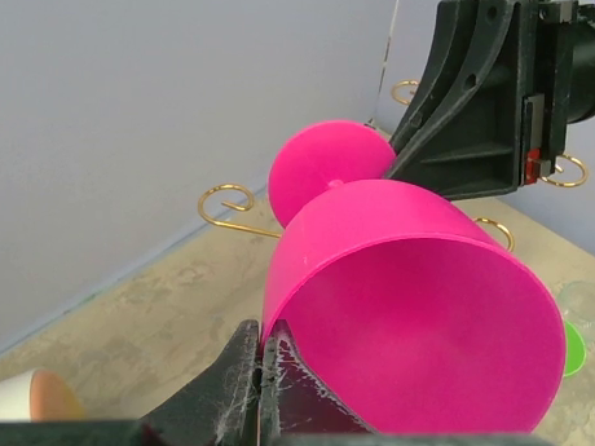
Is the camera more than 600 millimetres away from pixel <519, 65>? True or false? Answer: False
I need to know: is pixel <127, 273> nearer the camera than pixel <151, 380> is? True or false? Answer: False
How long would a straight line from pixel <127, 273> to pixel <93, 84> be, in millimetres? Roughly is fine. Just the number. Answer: 301
